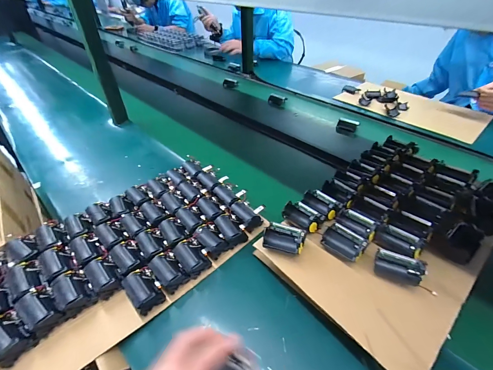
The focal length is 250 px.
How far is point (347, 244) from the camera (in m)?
0.44
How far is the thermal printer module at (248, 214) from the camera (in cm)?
57.3
